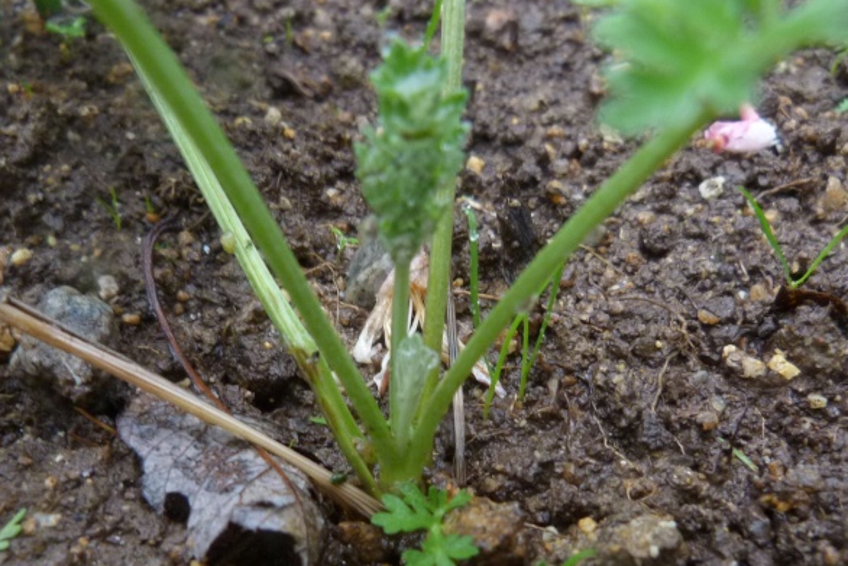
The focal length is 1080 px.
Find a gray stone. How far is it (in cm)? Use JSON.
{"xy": [60, 361], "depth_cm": 16.5}
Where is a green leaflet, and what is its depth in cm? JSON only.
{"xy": [410, 148], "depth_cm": 12.7}
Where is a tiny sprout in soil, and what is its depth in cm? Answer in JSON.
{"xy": [780, 249], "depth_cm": 18.1}
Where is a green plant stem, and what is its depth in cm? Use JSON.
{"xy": [271, 294], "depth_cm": 16.2}
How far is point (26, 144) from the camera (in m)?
0.190
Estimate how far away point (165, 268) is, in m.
0.184
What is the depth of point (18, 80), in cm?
20.1
